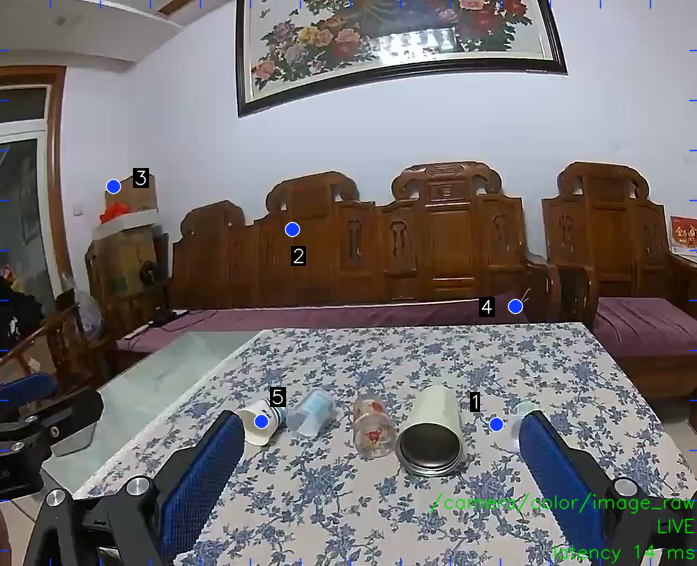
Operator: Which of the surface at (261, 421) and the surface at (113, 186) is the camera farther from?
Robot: The surface at (113, 186).
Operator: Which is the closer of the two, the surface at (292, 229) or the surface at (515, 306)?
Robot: The surface at (515, 306).
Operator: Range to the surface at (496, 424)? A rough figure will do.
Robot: 48cm.
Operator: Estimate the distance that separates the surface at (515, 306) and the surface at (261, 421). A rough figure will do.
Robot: 115cm.
